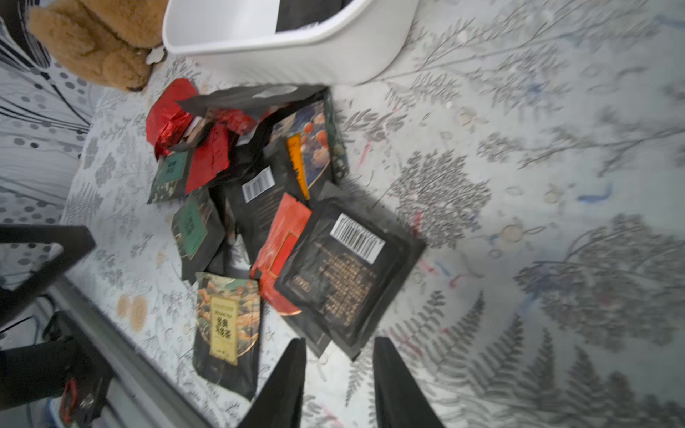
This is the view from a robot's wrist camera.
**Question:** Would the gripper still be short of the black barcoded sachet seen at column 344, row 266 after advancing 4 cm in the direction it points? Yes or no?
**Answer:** Yes

